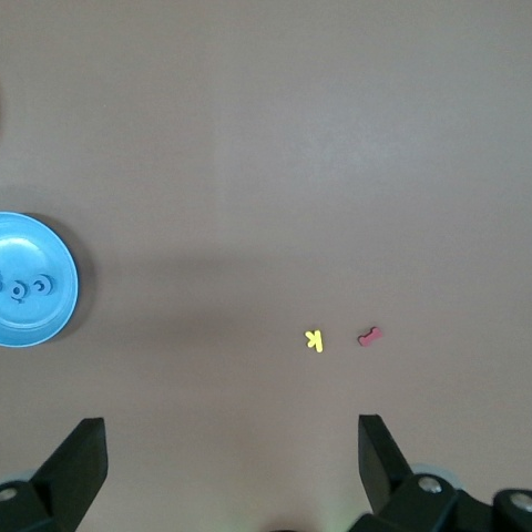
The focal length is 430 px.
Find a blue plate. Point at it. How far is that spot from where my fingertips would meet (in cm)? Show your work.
Where the fingertips would meet: at (232, 423), depth ≈ 16.4 cm
Blue plate: at (8, 270), depth ≈ 62.6 cm
Ahead = object depth - fingertip depth = 62.6 - 16.4 = 46.2 cm
Right of the fingertips ≈ -36.0 cm
Down from the fingertips ≈ -5.5 cm
Straight-line distance = √(ahead² + right² + down²) = √(46.2² + (-36.0)² + (-5.5)²) = 58.8 cm
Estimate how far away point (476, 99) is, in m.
0.576
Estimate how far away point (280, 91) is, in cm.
58.2
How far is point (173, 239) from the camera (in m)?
0.622
